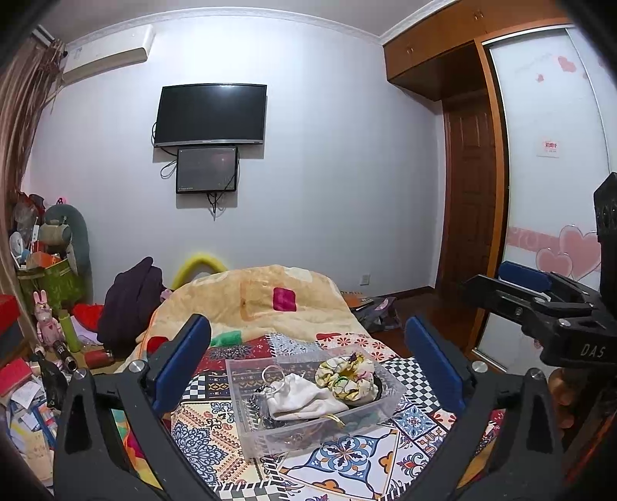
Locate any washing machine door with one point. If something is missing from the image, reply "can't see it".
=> can't see it
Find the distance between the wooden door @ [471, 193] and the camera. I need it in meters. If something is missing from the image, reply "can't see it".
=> Maybe 1.70 metres.
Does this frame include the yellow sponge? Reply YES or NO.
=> NO
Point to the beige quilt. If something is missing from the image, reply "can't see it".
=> [270, 301]
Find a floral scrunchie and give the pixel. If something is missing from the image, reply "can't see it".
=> [345, 376]
